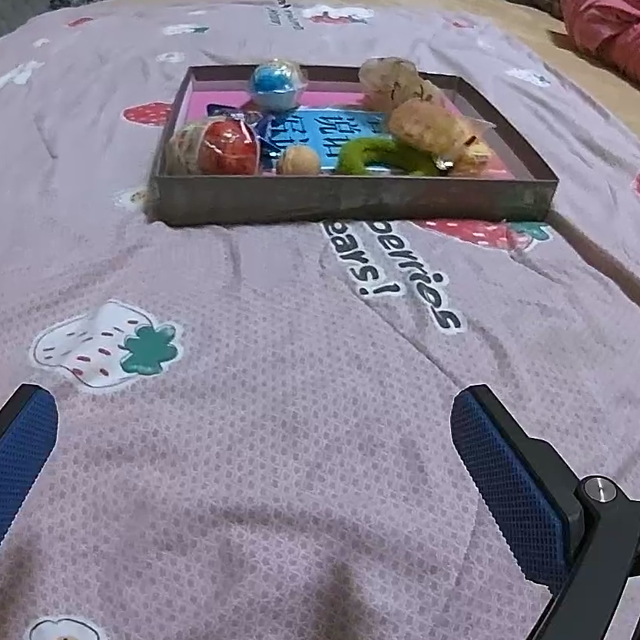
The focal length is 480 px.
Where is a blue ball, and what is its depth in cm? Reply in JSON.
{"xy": [276, 87], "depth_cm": 41.9}
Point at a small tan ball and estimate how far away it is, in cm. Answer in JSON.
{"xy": [297, 160], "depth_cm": 33.0}
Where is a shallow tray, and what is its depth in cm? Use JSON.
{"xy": [347, 202], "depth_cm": 31.9}
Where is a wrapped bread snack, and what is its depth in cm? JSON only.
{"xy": [436, 125], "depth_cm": 33.4}
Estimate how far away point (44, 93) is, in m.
0.493
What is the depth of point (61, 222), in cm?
30.6
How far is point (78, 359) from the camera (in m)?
0.212
